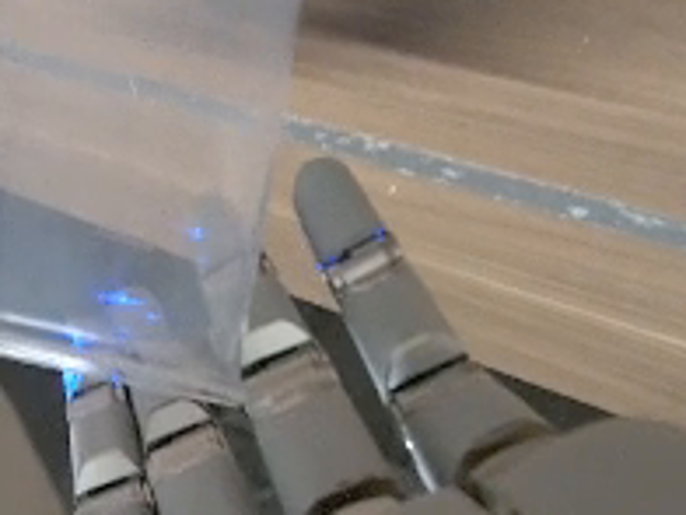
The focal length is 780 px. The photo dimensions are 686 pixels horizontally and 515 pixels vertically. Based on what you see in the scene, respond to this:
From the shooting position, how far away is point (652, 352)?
0.359 m

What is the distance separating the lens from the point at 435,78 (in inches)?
8.48

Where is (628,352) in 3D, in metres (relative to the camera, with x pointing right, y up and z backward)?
(0.111, -0.039, -0.370)

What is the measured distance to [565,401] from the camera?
0.499 metres

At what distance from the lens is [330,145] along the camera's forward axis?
276 mm

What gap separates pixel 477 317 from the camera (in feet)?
1.317

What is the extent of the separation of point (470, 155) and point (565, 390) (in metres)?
0.260

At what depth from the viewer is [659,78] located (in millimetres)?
189

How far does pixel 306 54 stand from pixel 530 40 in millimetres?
60

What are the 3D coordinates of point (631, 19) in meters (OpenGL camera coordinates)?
(0.050, 0.039, -0.175)

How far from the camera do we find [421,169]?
271 mm

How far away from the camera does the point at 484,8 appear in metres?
0.184

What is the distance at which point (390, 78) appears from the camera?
0.223 m

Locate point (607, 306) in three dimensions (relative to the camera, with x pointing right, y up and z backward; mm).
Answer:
(91, -19, -329)
